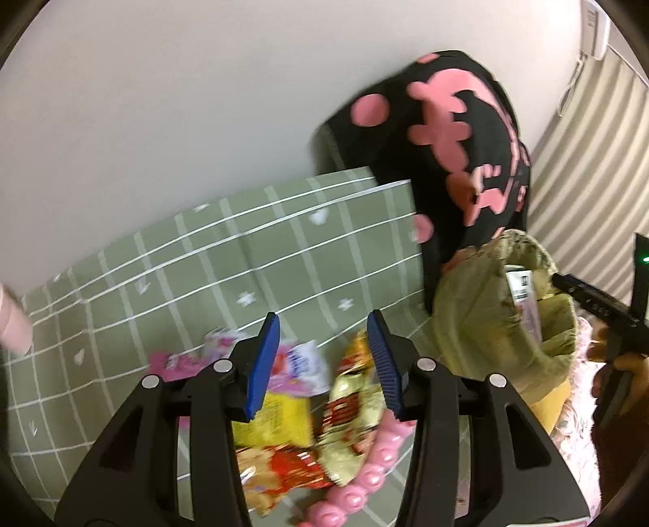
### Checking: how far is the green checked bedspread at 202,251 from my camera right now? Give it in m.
0.22 m

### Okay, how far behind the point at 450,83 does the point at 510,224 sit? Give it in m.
0.62 m

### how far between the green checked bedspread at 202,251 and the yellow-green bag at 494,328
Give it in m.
0.30 m

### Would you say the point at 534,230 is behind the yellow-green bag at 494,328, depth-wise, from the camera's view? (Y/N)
Y

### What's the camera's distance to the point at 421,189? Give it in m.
0.29 m

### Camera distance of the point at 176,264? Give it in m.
0.21 m

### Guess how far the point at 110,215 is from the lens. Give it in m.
0.16 m

